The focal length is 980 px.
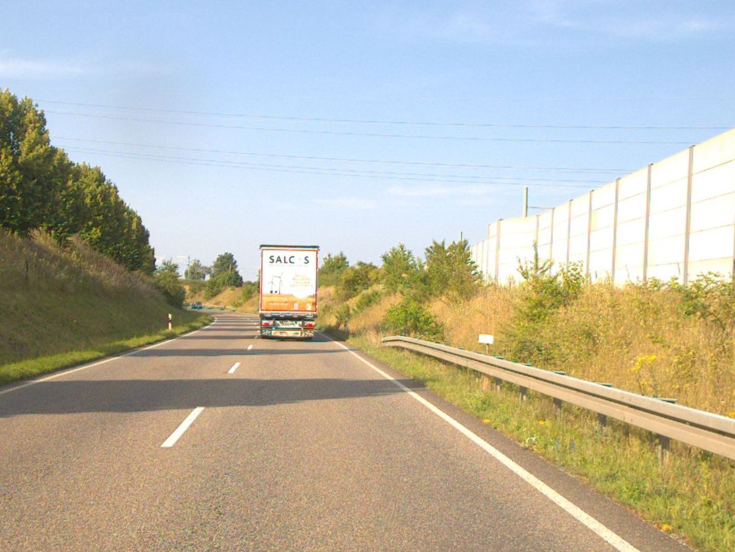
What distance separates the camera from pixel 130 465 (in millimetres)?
9188

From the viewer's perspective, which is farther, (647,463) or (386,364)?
(386,364)

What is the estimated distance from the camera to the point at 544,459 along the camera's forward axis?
10085 mm

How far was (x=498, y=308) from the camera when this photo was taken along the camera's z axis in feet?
115

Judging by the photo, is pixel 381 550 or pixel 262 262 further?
pixel 262 262

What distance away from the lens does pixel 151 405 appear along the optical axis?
48.0ft

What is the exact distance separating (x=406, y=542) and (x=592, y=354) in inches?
634

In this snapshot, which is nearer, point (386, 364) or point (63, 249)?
point (386, 364)

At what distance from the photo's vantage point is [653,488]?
821 cm

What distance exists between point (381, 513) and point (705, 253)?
29.8 metres

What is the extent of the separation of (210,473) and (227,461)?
75 cm

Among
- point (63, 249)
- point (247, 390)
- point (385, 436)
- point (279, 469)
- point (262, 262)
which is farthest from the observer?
point (63, 249)

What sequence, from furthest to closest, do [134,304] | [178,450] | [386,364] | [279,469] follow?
[134,304]
[386,364]
[178,450]
[279,469]

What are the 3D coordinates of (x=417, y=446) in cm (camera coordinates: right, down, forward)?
(56, 181, 1082)

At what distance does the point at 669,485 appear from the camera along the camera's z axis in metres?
8.16

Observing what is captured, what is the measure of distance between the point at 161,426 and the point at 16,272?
31.5m

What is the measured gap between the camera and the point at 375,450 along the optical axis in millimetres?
10413

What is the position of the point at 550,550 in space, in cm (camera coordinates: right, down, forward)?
(119, 170, 638)

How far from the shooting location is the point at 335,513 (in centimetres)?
715

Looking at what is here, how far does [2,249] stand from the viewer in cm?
4437

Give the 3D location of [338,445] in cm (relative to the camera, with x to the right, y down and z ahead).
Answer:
(-32, 177, 1063)

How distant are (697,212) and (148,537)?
32.5m

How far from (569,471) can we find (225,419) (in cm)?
528
